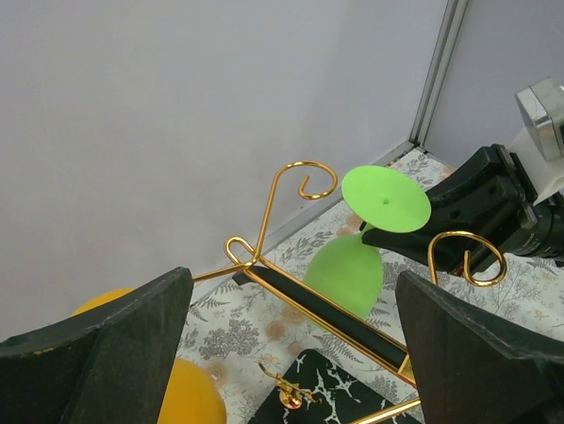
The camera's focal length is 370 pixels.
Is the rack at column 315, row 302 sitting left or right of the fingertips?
Right
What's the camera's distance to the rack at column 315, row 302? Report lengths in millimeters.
Approximately 242 millimetres
